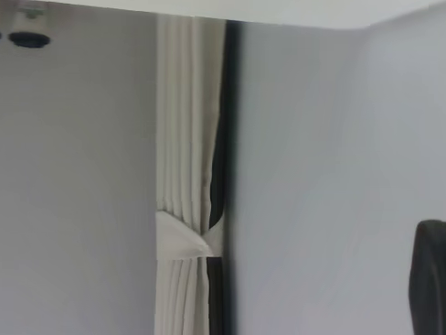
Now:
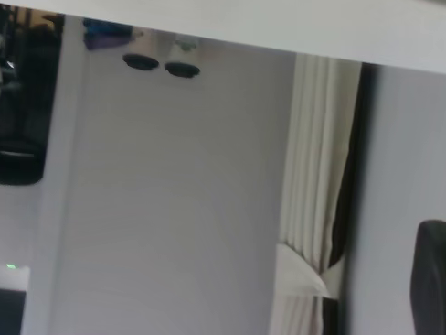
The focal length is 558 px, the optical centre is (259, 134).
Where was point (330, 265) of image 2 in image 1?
[211, 226]
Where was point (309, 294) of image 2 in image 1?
[192, 256]
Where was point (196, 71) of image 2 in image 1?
[46, 41]
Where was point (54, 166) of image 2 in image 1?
out of view
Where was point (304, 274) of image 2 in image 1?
[186, 237]
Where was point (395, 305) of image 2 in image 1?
[276, 254]
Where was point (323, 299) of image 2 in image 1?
[207, 259]
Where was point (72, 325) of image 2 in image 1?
out of view
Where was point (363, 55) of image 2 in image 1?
[222, 11]
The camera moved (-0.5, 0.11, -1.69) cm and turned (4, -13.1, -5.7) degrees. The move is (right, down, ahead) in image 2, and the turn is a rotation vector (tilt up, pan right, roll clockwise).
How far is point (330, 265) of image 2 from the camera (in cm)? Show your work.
In image 1: (211, 226)
Lens distortion: small
Without the rotation = (211, 226) rotated by (-4, 13.1, 5.7) degrees = (328, 268)
Parallax in y = 268 - 265 = 3 px, too small to triangulate
Depth by eye ≈ 117.2 cm
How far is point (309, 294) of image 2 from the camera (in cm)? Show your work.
In image 1: (192, 256)
Lens distortion: small
Without the rotation = (192, 256) rotated by (-4, 13.1, 5.7) degrees = (306, 296)
Parallax in x = 306 - 309 = -3 px, too small to triangulate
Depth by eye ≈ 117.8 cm
